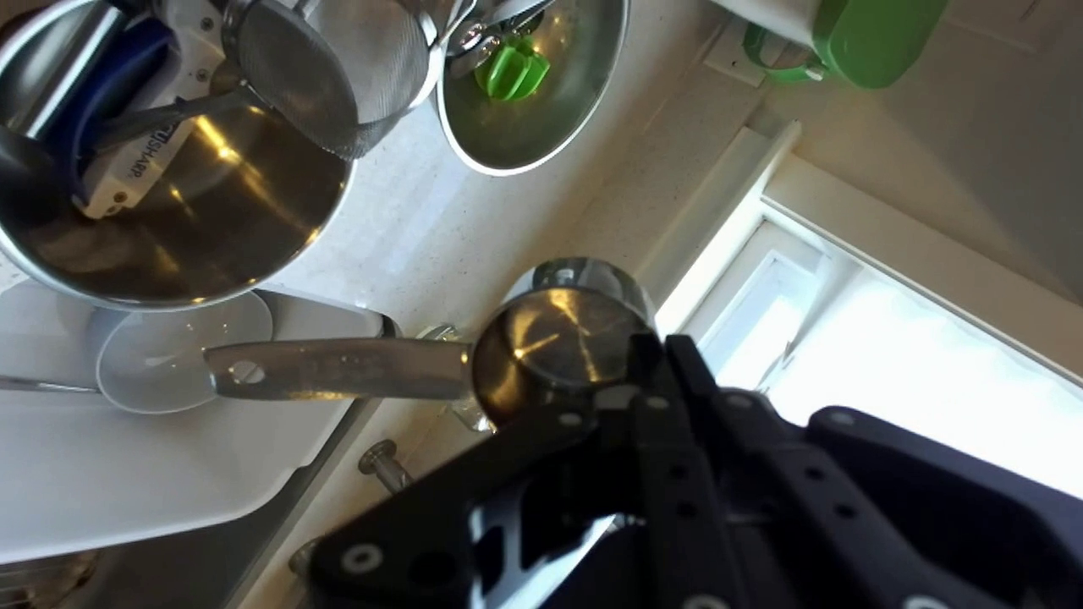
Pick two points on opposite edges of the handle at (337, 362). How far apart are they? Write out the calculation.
Actual span: about 1.9 cm
Opposite edges: (337, 339), (337, 399)
Span in the image = 399 - 339 = 60 px
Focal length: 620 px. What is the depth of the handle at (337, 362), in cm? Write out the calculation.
Depth = focal length * actual span / span in the image = 620 * 1.9 / 60 = 19.6 cm
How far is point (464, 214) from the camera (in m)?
0.637
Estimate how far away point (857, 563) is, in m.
0.076
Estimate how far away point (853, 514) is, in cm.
8.8
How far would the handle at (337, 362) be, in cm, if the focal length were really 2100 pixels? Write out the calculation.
Depth = focal length * actual span / span in the image = 2100 * 1.9 / 60 = 66.5 cm
